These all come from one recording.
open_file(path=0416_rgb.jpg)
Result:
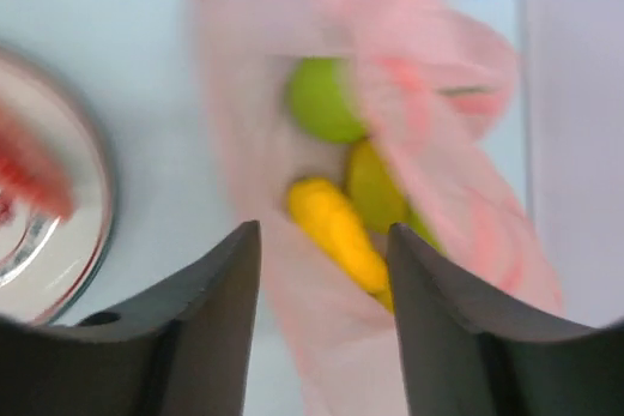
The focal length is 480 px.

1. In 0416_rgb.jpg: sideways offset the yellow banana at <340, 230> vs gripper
Close to 1.8 centimeters to the right.
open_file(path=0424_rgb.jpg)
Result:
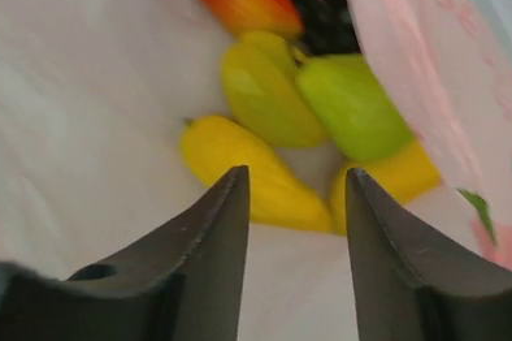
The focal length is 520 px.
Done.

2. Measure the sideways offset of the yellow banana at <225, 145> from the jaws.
Around 4.3 centimeters to the left.
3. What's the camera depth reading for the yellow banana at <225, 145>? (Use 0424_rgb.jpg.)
It's about 34.2 centimeters away.
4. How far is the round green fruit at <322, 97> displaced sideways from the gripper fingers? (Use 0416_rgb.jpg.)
Around 0.3 centimeters to the right.
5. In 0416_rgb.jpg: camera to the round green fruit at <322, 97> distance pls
Looks like 37.8 centimeters.
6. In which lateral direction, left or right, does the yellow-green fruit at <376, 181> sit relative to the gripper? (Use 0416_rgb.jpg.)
For the yellow-green fruit at <376, 181>, it's right.
